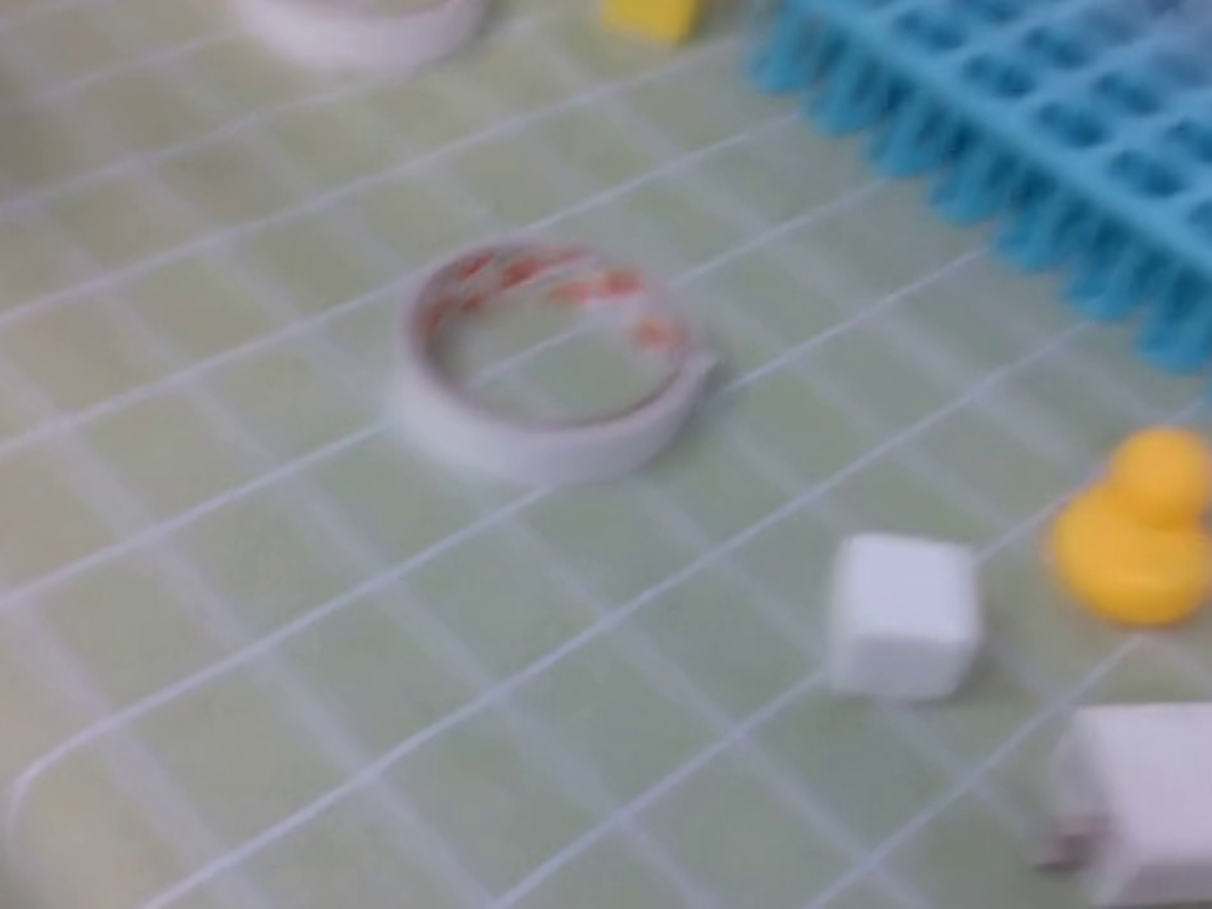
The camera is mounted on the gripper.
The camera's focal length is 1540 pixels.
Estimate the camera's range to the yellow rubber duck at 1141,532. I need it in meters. 0.446m
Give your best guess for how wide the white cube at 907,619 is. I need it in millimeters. 42mm
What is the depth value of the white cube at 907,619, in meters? 0.406m
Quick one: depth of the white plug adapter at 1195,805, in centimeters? 37.8cm
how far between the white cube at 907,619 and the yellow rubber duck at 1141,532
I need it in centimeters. 8.7cm
